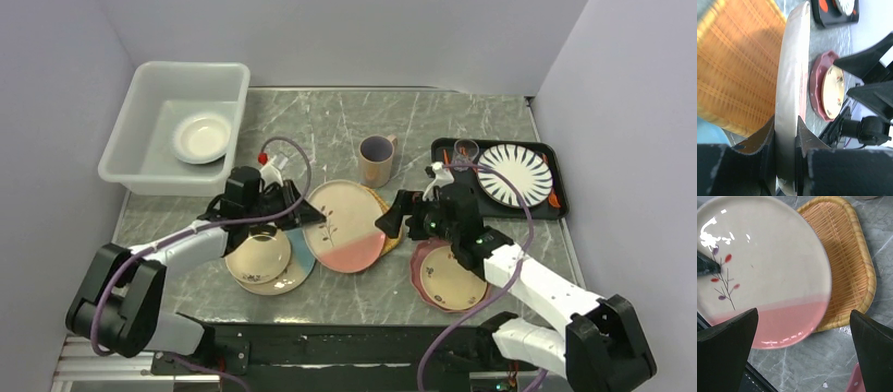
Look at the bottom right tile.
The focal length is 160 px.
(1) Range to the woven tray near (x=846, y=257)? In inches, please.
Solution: 8.5 in
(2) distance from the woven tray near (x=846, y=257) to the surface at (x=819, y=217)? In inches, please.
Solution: 3.2 in
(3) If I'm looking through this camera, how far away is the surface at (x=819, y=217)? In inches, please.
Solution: 9.6 in
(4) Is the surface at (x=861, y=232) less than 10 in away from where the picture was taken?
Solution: yes
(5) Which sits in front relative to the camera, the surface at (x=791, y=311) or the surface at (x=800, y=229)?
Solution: the surface at (x=800, y=229)
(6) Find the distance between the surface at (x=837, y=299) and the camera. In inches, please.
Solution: 8.8 in
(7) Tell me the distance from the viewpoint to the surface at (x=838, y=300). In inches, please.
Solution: 8.8 in
